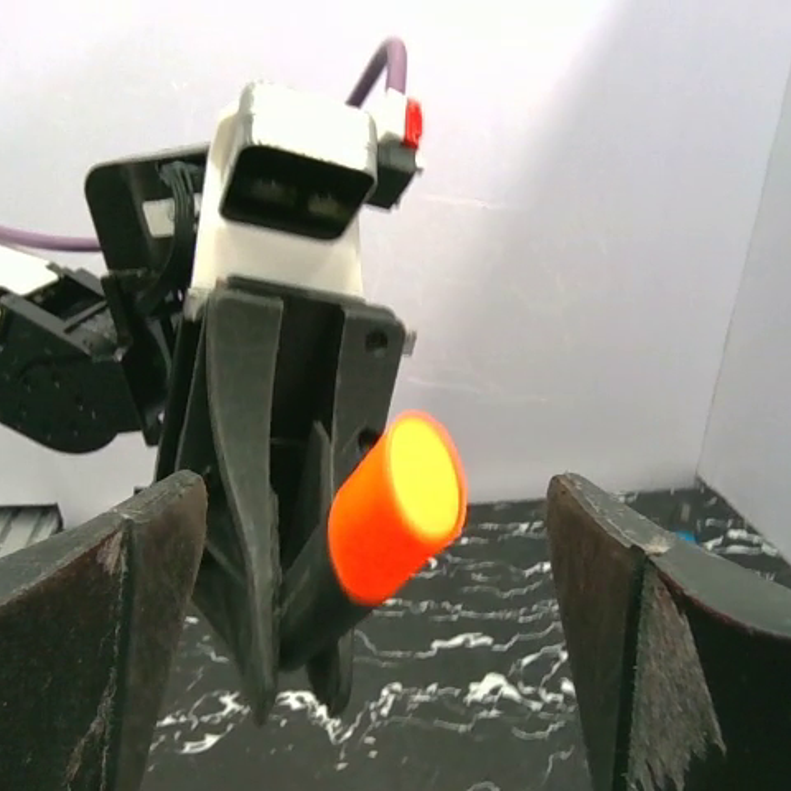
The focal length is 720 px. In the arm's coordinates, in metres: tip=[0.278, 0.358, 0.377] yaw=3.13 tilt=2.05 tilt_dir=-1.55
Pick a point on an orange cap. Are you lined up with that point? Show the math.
Orange cap: pixel (394, 503)
Going straight down, the gripper lands at: (367, 606)
Error right in the picture ~ 0.004 m
Error up in the picture ~ -0.022 m, after correcting for the viewing angle (in raw pixels, the point is above the landing spot)
Picture right, in the arm's axes = (cos(yaw), sin(yaw)) = (cos(3.13), sin(3.13)) = (-1.000, 0.012)
Picture up, in the arm's axes = (-sin(yaw), cos(yaw)) = (-0.012, -1.000)
Move = error right * picture right + error up * picture up = 0.004 * (-1.000, 0.012) + (-0.022) * (-0.012, -1.000) = (-0.004, 0.022) m
New position = tip + move = (0.278, 0.358) + (-0.004, 0.022) = (0.274, 0.380) m
Length of the move = sqrt((-0.004)**2 + 0.022**2) = 0.022 m
Lined up (within 0.02 m)? 0.022 >= 0.02, so no
